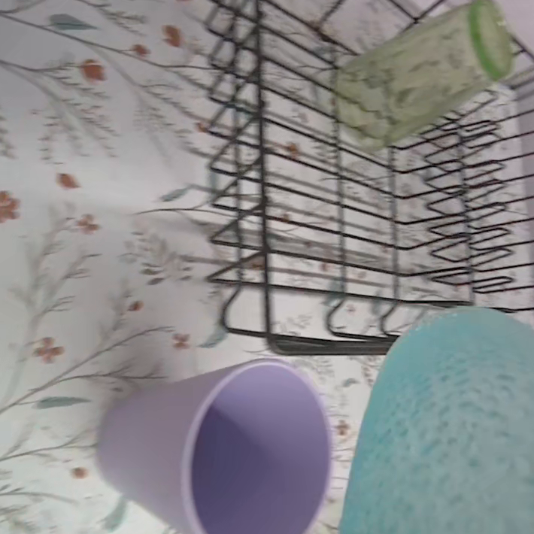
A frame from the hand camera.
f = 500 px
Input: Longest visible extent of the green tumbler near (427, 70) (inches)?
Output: approx. 6.4in
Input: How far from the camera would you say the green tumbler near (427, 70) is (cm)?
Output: approx. 40.7cm
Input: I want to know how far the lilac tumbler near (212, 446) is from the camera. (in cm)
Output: approx. 32.3cm
